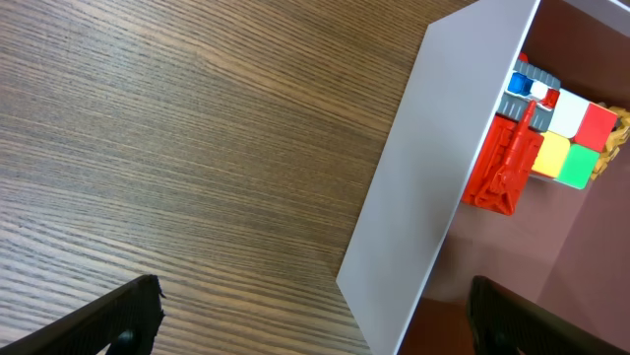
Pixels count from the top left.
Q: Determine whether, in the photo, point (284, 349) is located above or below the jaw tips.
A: below
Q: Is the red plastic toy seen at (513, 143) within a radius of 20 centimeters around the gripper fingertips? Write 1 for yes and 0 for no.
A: 1
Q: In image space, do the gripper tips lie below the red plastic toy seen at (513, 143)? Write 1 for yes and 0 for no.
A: 1
